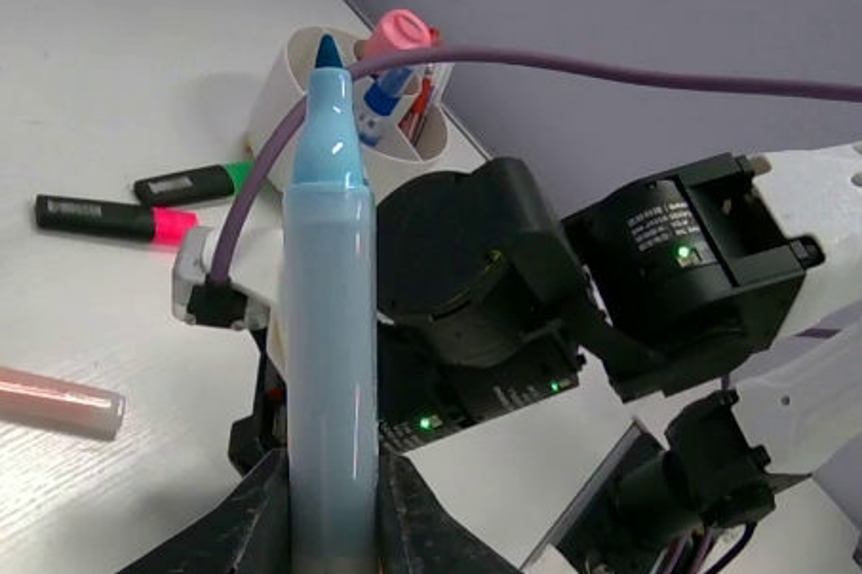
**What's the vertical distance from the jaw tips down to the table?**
I'd estimate 26.2 cm.

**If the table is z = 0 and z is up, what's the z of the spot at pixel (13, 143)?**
Its height is 0.0 cm.

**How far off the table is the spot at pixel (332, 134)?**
Its height is 31.4 cm.

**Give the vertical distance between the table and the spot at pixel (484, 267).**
It's 24.6 cm up.

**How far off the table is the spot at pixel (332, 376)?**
It's 29.6 cm up.

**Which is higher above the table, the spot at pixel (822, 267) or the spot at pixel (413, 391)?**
The spot at pixel (822, 267) is higher.

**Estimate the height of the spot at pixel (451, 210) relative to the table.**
Its height is 24.4 cm.

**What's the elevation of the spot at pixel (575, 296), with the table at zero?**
Its height is 24.3 cm.

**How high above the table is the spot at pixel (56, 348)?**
It's 0.0 cm up.

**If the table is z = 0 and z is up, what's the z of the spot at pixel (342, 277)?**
Its height is 30.5 cm.

